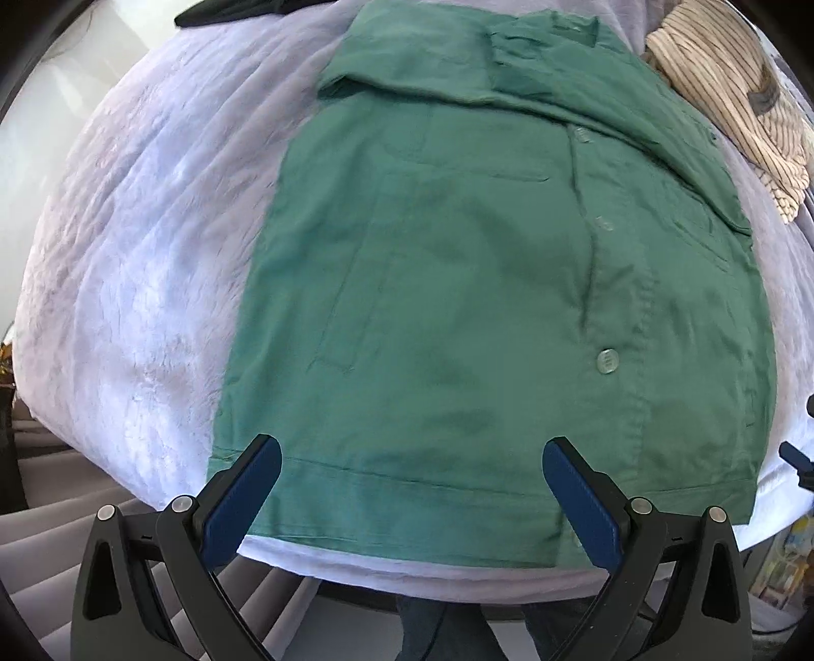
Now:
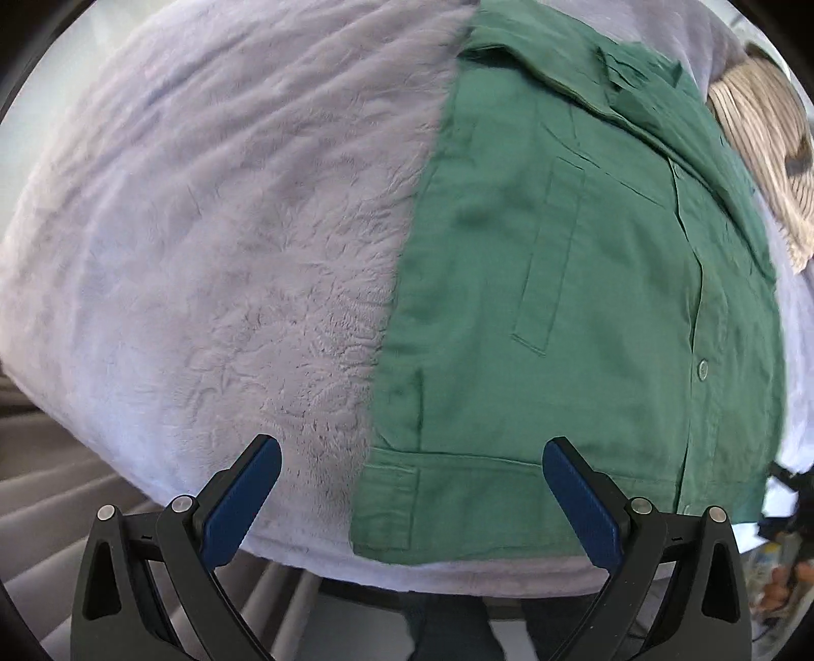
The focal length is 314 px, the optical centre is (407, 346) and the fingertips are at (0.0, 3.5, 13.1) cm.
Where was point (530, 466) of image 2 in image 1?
[333, 468]
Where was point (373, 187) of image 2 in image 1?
[229, 254]
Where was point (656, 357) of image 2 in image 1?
[504, 357]
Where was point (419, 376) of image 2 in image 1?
[230, 400]
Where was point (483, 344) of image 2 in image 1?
[283, 371]
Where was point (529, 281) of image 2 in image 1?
[338, 307]
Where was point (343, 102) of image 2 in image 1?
[215, 182]
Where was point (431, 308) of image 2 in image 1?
[244, 347]
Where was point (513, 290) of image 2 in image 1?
[320, 318]
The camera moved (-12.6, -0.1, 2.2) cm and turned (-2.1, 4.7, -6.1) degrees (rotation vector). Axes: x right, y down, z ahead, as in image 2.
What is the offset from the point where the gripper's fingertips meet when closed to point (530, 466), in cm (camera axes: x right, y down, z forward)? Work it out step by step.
Match in image 1: (333, 468)
Lens distortion: too large to triangulate
Depth ≈ 13.9 cm
Right of the camera ≈ 6.1 cm
Down from the camera ≈ 5.9 cm
Offset = (right, down, depth) - fingertips = (6.1, 5.9, 13.9) - (0.0, 3.5, 13.1) = (6.1, 2.4, 0.8) cm
Between the fingers? no
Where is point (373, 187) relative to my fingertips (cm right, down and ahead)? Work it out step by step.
Match in image 1: (229, 254)
Lens distortion: too large to triangulate
Depth ≈ 14.4 cm
Right of the camera ≈ -1.7 cm
Down from the camera ≈ -8.1 cm
Offset = (right, down, depth) - fingertips = (-1.7, -8.1, 14.4) - (0.0, 3.5, 13.1) = (-1.7, -11.6, 1.3) cm
Between the fingers? no
